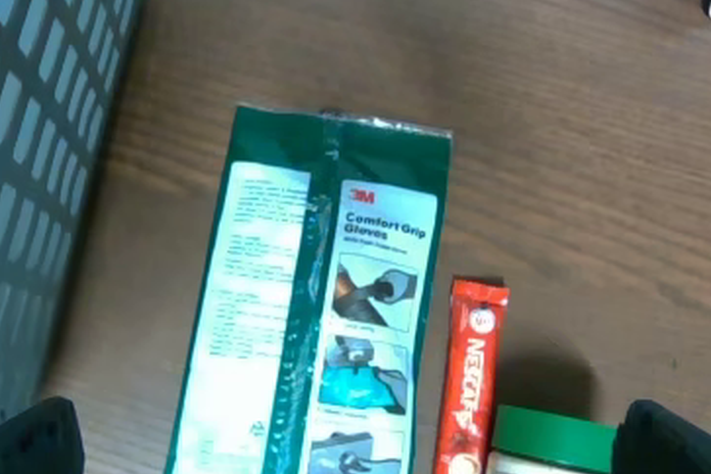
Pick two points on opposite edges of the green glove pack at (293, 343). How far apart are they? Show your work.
Physical size ≈ 12.8 cm
Endpoints: (195, 332), (417, 357)
Size in the image = √((417 − 195)² + (357 − 332)²) = 223 px
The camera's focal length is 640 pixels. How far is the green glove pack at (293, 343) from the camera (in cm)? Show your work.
Distance = focal length × physical size ÷ size in the image = 640 × 12.8 ÷ 223 = 36.7 cm
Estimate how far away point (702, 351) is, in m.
0.387
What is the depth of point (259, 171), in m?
0.391
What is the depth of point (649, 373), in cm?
38.2
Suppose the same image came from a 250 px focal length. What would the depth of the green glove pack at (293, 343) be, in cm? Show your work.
Distance = focal length × physical size ÷ size in the image = 250 × 12.8 ÷ 223 = 14.3 cm
